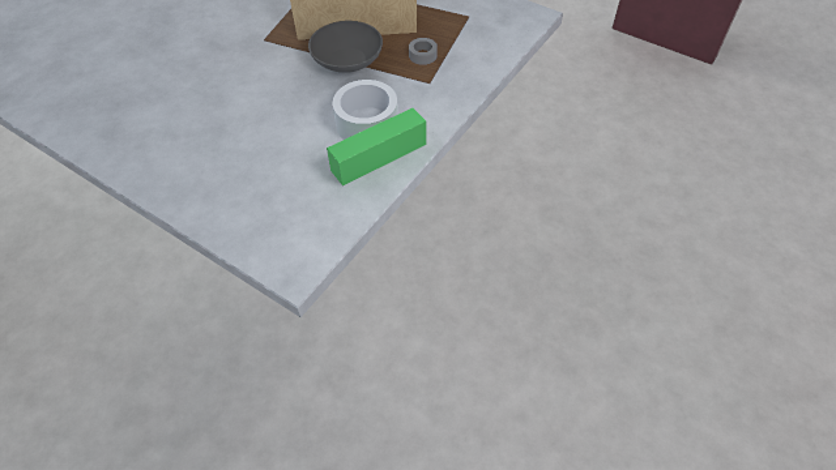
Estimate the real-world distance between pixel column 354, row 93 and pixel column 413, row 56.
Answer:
Approx. 0.149 metres.
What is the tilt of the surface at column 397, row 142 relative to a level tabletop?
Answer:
Approx. 89 degrees.
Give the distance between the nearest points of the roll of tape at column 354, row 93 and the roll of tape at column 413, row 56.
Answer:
Approx. 0.115 metres.
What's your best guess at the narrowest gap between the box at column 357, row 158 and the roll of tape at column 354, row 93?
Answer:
Approx. 0.006 metres.
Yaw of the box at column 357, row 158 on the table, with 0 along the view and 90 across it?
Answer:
Approx. 57 degrees.
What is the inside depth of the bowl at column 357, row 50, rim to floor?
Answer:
Approx. 0.033 metres.
